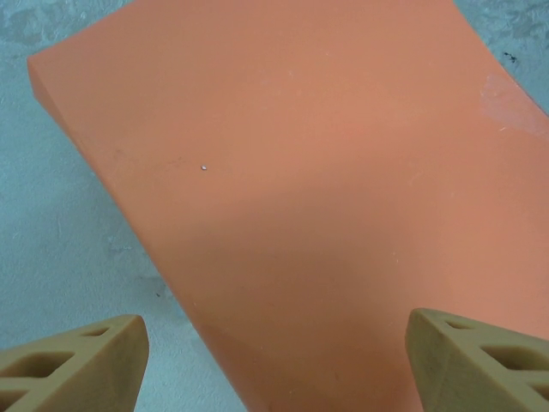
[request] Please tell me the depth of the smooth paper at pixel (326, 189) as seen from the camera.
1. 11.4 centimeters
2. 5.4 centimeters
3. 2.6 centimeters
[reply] 1
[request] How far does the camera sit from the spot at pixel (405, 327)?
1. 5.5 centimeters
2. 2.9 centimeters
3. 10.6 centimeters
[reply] 3
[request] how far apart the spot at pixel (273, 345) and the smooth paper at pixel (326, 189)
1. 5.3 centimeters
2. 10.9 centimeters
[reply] 1
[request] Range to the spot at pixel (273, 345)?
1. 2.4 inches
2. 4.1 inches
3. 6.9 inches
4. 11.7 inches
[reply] 2
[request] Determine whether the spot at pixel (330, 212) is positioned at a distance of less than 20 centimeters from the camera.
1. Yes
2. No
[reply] 1
